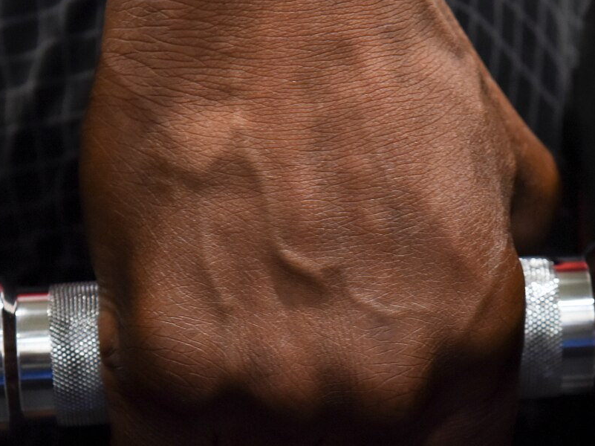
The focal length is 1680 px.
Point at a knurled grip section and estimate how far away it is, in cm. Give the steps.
Position in the image: (76, 355)
Edges: (71, 282), (80, 425)
Size in pixels = √((80 − 71)² + (425 − 282)²) = 143 px
Physical size ≈ 2.9 cm
Distance from the camera = focal length × physical size ÷ size in pixels = 1680 × 2.9 ÷ 143 = 34.1 cm
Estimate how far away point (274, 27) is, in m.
0.330
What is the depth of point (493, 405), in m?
0.358
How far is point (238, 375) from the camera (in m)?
0.329
